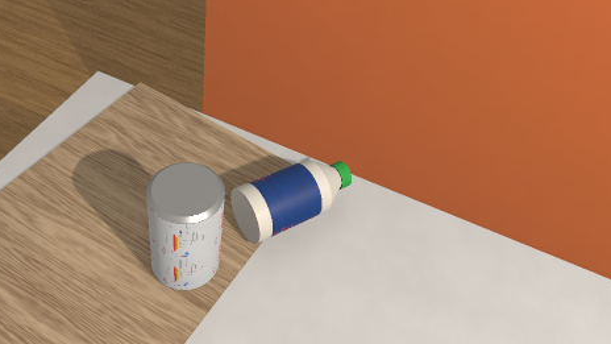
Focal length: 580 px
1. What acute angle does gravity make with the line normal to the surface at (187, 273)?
90 deg
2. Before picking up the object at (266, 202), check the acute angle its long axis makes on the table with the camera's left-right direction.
33 deg
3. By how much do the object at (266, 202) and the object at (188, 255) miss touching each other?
3.5 centimetres
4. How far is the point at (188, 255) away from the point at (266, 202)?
9.9 centimetres
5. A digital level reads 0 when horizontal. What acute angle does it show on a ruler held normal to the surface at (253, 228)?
1 deg
